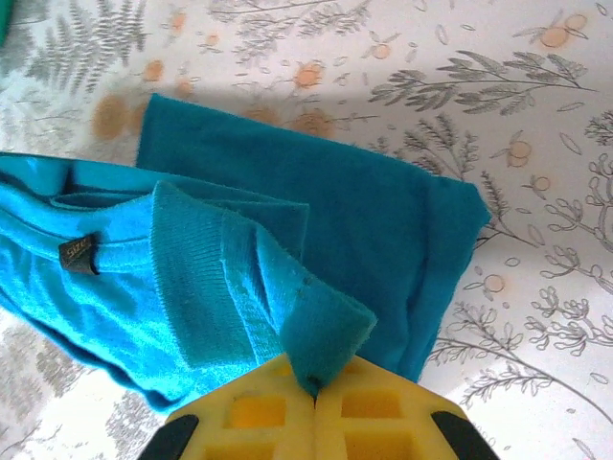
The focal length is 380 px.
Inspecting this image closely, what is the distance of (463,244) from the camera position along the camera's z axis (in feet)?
0.592

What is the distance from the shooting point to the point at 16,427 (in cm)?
31.7

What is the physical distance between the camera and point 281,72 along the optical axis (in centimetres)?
25.1

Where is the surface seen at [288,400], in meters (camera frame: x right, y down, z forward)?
(-0.004, 0.031, 0.069)

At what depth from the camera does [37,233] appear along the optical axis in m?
0.147

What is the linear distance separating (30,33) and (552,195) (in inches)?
18.85

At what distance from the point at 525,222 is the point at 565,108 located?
60 mm

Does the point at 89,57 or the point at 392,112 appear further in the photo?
the point at 89,57

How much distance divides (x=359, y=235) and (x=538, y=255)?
8.8 cm

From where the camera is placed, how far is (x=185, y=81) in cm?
28.4

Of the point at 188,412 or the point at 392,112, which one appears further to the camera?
the point at 392,112

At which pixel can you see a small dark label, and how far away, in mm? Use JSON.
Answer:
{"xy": [78, 254], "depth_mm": 134}

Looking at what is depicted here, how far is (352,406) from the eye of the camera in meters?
0.071

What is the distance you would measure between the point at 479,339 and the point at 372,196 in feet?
0.297

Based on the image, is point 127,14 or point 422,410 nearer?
point 422,410

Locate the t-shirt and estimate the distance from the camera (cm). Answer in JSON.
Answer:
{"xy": [287, 278], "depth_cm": 8.1}

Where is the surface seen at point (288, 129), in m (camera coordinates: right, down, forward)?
(-0.013, -0.065, 0.244)

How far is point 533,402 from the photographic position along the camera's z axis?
0.176 metres

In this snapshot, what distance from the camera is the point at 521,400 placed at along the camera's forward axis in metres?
0.178
